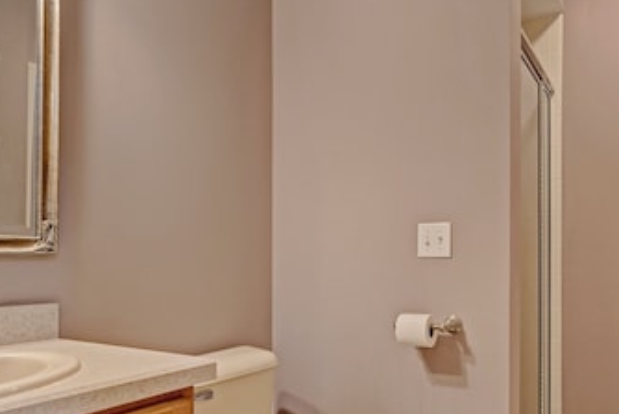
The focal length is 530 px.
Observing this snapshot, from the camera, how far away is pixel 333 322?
1.90 meters

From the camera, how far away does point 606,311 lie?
234 centimetres

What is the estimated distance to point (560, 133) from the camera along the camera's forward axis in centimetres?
251

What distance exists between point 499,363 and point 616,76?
1607 mm

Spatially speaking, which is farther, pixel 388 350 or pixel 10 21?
pixel 388 350

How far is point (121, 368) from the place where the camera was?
0.96 metres

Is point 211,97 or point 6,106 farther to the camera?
point 211,97

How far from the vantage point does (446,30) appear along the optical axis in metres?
1.76

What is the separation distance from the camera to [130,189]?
5.15 feet

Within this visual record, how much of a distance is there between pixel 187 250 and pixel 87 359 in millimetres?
669

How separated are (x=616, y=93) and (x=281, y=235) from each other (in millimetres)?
1680

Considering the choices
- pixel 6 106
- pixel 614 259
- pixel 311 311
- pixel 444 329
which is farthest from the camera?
pixel 614 259

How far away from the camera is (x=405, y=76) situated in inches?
71.8

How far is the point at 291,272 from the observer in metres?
2.01

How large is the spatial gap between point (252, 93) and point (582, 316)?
5.95ft

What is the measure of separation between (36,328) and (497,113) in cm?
141

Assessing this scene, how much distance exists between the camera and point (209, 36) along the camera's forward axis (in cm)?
187

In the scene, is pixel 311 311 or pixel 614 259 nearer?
pixel 311 311

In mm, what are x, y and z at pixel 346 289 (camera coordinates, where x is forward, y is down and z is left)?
(1878, 302, -138)

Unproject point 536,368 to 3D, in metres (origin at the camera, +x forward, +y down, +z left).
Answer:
(2.18, 0.71, -0.99)

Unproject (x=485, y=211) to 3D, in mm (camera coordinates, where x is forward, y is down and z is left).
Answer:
(1626, 19, -552)

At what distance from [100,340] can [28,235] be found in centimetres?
33

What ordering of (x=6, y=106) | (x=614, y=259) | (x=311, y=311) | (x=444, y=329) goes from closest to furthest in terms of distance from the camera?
(x=6, y=106) → (x=444, y=329) → (x=311, y=311) → (x=614, y=259)
